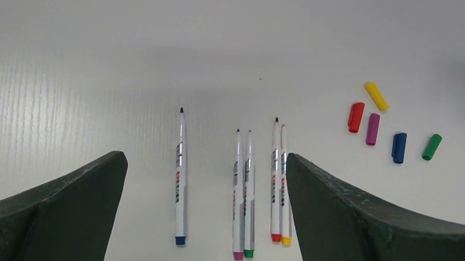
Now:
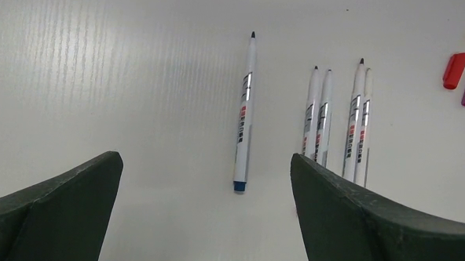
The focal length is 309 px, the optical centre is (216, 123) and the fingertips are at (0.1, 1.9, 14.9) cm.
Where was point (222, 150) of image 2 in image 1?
[163, 210]
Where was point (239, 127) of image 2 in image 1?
[175, 189]
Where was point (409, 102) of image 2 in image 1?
[321, 147]
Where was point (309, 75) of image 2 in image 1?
[233, 137]
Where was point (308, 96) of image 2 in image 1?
[233, 155]
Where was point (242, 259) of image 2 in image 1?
out of view
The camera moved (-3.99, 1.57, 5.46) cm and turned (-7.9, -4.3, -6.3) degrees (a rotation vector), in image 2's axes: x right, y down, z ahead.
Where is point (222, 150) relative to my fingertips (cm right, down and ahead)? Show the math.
Same point in image 1: (163, 210)
Lens distortion: small
Corrected for the turn = (163, 210) rotated by (7.9, 4.3, 6.3) degrees = (181, 160)
Parallax in x = 181 - 222 = -41 px
Pixels from centre = 181 - 216 = -35 px
Depth = (focal length * move right - pixels from centre * move ahead) / parallax = (309 * (-3.99) - (-35) * 5.46) / (-41) = (-1232.91 - (-191.1)) / (-41) = -1041.81 / (-41) = 25.4 cm
Right of the camera = (x - centre x) * depth / focal length = (222 - 216) * 25.4 / 309 = 0.5 cm
Down from the camera = (y - centre y) * depth / focal length = (150 - 123) * 25.4 / 309 = 2.2 cm
From the fingertips = (right, down, depth) - fingertips = (0.5, 2.2, 25.4) - (0.1, 1.9, 14.9) = (0.4, 0.3, 10.5) cm
Is that point where the fingertips would close? no
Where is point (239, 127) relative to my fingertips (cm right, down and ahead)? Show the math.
Same point in image 1: (175, 189)
Lens distortion: small
Corrected for the turn = (175, 189) rotated by (7.9, 4.3, 6.3) degrees = (194, 142)
Parallax in x = 194 - 239 = -45 px
Pixels from centre = 194 - 216 = -22 px
Depth = (focal length * move right - pixels from centre * move ahead) / parallax = (309 * (-3.99) - (-22) * 5.46) / (-45) = (-1232.91 - (-120.12)) / (-45) = -1112.79 / (-45) = 24.7 cm
Right of the camera = (x - centre x) * depth / focal length = (239 - 216) * 24.7 / 309 = 1.8 cm
Down from the camera = (y - centre y) * depth / focal length = (127 - 123) * 24.7 / 309 = 0.3 cm
From the fingertips = (right, down, depth) - fingertips = (1.8, 0.3, 24.7) - (0.1, 1.9, 14.9) = (1.7, -1.6, 9.8) cm
Is that point where the fingertips would close? no
